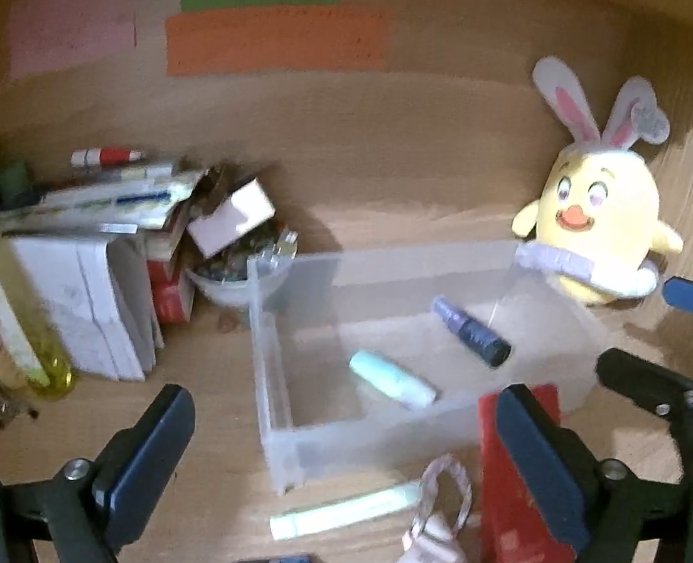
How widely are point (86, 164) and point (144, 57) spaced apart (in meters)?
0.12

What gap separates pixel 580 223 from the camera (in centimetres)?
34.0

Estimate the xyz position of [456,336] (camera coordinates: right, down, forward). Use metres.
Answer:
(0.100, 0.049, 0.336)

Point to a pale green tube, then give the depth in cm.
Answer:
(346, 510), 20.5 cm

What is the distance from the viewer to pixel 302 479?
0.22 metres

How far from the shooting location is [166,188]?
0.856 feet

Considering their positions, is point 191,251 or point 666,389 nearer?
point 666,389

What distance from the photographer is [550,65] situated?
0.33 metres

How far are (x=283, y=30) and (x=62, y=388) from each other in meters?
0.37

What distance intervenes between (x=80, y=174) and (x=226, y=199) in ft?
0.57

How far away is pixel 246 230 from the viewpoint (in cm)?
32.2

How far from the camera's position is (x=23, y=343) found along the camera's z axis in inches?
8.59

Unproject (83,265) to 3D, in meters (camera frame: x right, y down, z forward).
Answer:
(-0.178, -0.011, 0.217)

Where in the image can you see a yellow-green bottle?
[1,284]

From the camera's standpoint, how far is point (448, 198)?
0.43m

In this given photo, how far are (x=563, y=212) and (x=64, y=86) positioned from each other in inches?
20.87

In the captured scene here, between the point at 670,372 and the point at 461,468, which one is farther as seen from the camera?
the point at 461,468

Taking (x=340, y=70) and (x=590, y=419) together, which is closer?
(x=590, y=419)

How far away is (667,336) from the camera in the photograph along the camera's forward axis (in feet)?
1.12
